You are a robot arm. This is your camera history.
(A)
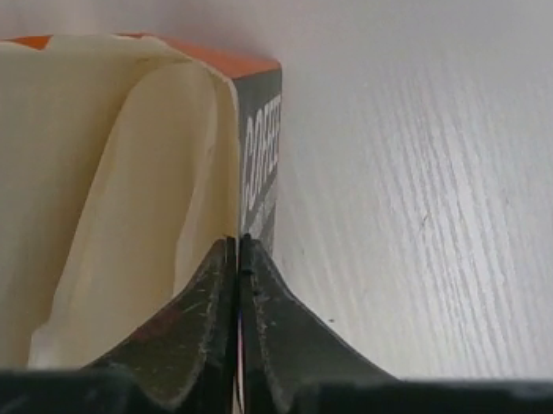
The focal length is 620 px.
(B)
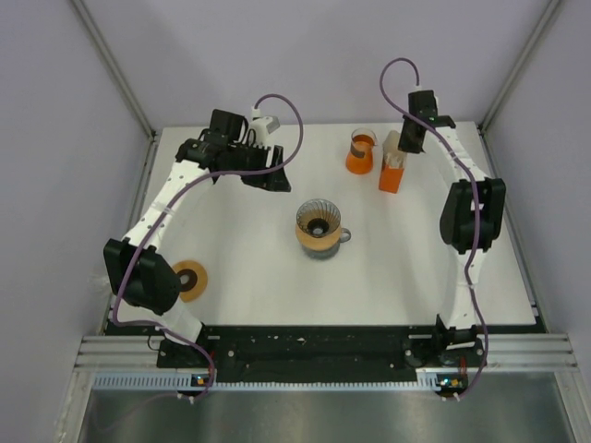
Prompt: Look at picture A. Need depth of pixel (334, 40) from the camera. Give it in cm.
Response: 23.4 cm

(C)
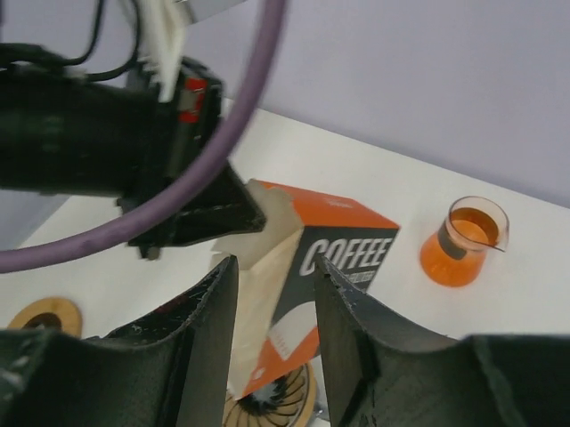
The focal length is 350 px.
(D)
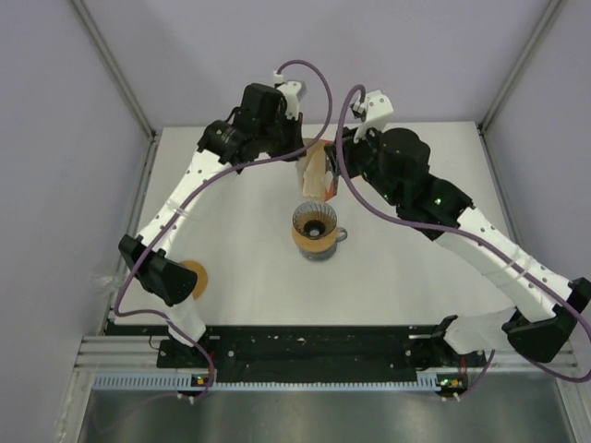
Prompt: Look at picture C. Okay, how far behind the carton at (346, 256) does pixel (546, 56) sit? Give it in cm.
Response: 18.2 cm

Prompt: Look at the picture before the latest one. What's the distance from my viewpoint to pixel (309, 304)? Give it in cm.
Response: 25.2 cm

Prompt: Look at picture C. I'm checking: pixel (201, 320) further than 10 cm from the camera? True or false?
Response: False

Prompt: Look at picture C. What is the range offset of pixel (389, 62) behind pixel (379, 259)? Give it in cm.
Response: 25.1 cm

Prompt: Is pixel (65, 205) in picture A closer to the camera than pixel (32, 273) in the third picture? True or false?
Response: True

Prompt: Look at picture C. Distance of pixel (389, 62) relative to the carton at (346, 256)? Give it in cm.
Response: 41.9 cm

